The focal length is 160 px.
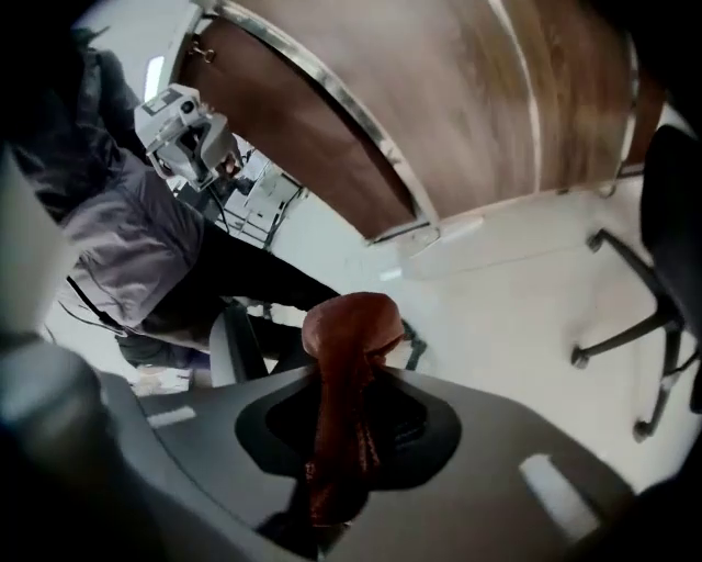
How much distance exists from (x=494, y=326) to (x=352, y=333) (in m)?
0.62

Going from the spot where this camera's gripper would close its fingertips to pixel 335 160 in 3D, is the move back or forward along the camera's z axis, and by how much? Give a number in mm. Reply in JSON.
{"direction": "forward", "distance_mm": 316}

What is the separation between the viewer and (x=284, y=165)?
0.44 m

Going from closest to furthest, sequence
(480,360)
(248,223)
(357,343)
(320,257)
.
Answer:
(357,343) → (480,360) → (320,257) → (248,223)

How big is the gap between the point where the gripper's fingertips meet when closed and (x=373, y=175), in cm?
52.3

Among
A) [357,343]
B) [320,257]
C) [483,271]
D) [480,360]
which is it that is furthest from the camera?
[320,257]

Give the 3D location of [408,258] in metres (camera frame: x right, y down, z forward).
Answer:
(0.287, -0.127, 0.825)

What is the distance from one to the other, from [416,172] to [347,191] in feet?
0.78

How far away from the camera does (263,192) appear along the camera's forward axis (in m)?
3.06

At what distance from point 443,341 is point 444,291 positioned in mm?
208

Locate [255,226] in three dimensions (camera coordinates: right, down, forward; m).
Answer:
(-2.113, -1.215, 3.153)

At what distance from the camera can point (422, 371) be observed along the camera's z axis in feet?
1.96

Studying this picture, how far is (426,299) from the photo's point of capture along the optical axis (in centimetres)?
69.2

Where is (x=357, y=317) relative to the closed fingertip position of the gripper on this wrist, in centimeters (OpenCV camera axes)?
(1.0, -2.9, 0.4)

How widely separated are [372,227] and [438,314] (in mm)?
459

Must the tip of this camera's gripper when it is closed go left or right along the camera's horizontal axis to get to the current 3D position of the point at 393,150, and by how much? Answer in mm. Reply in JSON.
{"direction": "right", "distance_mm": 108}

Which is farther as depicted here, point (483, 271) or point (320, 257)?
point (320, 257)

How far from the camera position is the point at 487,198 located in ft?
1.33

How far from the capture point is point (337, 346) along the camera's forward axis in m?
0.10

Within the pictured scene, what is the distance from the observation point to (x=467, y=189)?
0.40 metres

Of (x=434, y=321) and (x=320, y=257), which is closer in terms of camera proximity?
(x=434, y=321)

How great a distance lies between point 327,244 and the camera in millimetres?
1464

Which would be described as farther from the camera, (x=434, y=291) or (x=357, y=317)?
(x=434, y=291)

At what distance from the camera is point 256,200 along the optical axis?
3.11m

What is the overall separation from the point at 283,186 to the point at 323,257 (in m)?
2.79

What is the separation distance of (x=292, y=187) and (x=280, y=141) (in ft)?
11.41

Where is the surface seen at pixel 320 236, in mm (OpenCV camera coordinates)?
(-326, -470, 1616)
